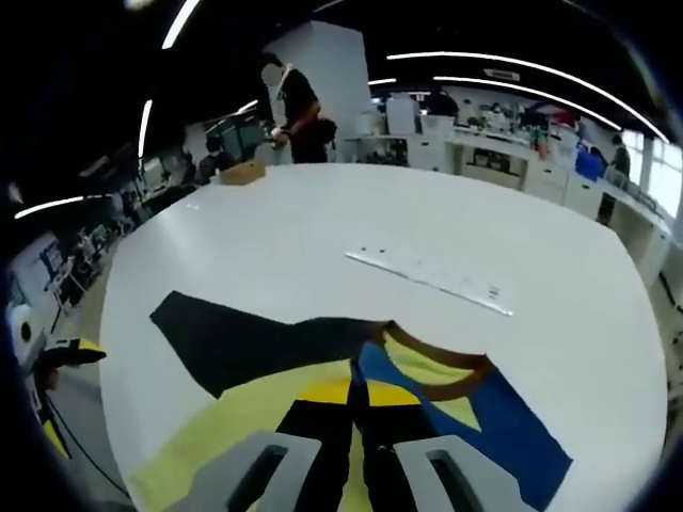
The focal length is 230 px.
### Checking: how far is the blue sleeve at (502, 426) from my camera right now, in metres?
0.147 m

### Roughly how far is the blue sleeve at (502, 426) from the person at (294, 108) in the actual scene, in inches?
63.3 in

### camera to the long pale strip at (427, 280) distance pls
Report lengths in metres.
0.326 m

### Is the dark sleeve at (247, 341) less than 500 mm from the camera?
yes

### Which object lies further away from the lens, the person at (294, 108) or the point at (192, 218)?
the person at (294, 108)

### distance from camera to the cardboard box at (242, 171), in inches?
38.4 in

